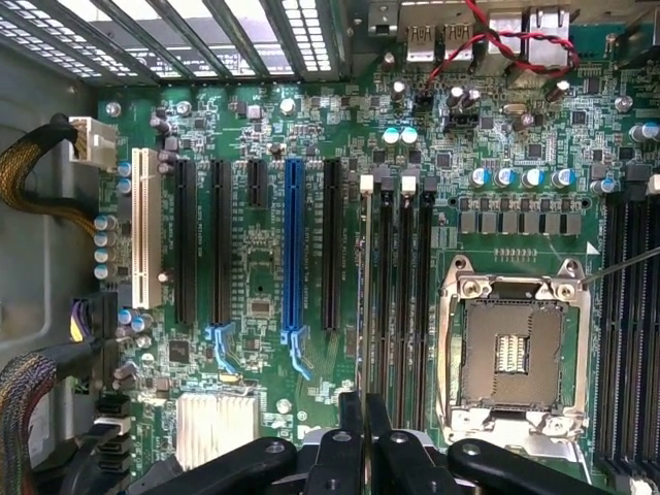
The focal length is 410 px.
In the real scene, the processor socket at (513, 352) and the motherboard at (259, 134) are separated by 7.1 in, point to point.
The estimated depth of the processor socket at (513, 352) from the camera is 8.4 in.
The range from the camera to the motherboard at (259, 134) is 8.8 in.
